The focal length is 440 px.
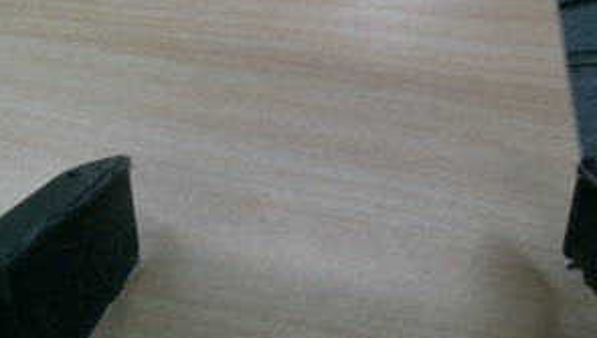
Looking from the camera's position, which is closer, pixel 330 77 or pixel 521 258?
pixel 521 258

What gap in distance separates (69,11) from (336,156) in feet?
0.316

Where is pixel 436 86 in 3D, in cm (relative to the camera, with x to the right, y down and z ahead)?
(4.0, -2.4, 12.5)

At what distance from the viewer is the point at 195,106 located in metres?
0.121

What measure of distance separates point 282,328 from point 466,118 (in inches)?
2.89

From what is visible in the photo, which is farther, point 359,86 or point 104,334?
point 359,86

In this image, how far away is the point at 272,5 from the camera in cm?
13.8

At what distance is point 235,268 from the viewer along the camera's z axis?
102 millimetres

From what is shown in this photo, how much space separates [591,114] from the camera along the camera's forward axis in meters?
0.957

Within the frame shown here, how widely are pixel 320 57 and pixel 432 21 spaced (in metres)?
0.039

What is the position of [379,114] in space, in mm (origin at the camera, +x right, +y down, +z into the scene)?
(22, -15, 121)

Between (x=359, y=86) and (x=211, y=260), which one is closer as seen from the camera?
(x=211, y=260)

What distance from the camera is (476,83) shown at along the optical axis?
0.125 m

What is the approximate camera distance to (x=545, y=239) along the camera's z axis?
105mm

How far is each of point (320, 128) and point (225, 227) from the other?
0.036 m

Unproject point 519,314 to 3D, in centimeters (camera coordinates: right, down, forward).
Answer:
(4.9, 3.2, 9.8)

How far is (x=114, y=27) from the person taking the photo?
0.134 m

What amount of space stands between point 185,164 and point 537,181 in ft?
0.298

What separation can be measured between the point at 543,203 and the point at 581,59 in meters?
1.141

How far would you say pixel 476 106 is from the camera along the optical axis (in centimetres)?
12.2

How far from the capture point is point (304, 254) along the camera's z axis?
4.08 inches
